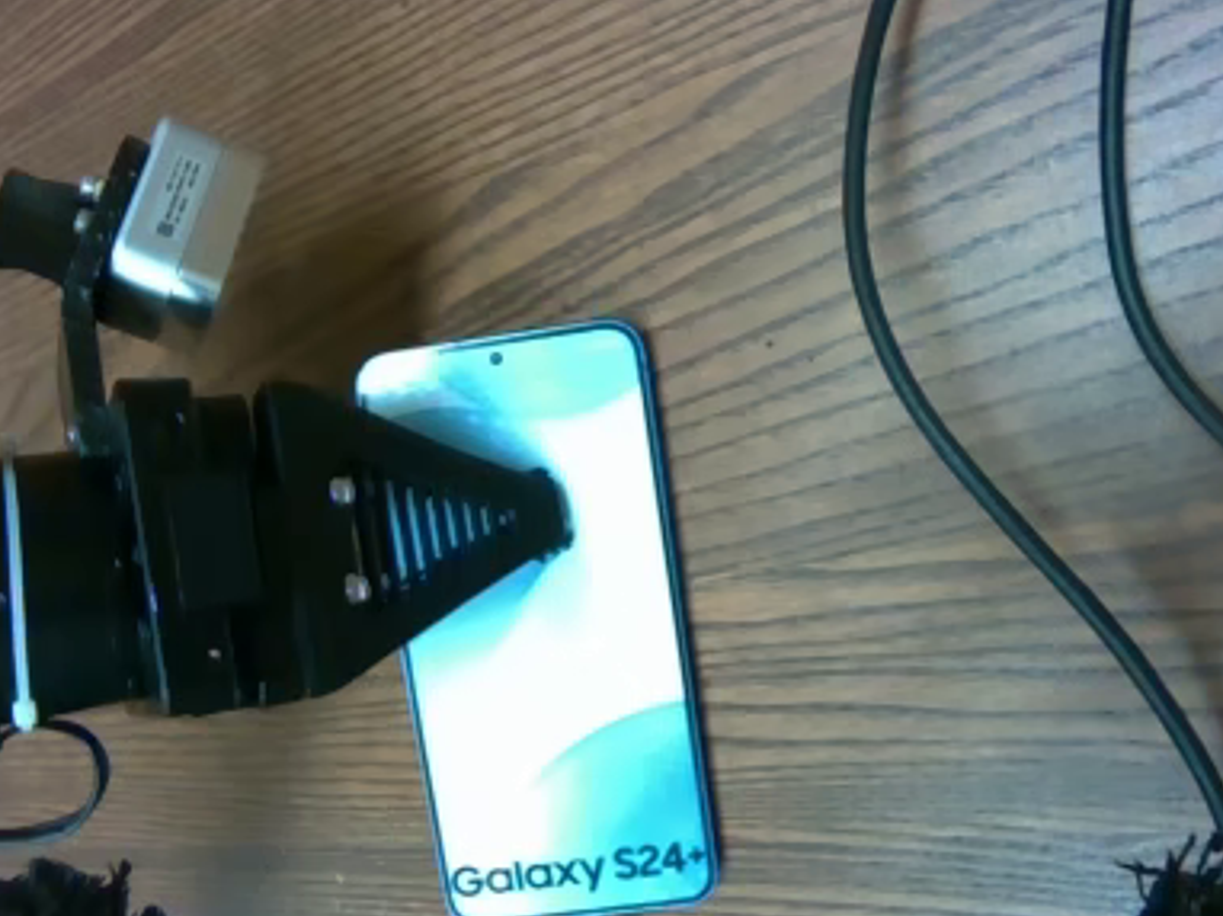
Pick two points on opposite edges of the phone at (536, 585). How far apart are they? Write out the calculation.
Real size ~ 15.8 cm
Edges: (498, 339), (587, 915)
Size in pixels = sqrt((587 - 498)**2 + (915 - 339)**2) = 583 px
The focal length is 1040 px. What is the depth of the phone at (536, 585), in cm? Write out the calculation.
Distance from the camera = focal length * real size / size in pixels = 1040 * 15.8 / 583 = 28.2 cm
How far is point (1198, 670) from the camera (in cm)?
22.5
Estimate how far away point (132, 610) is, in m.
0.209
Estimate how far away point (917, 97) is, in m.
0.231
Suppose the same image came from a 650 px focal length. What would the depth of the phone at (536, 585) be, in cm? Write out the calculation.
Distance from the camera = focal length * real size / size in pixels = 650 * 15.8 / 583 = 17.6 cm
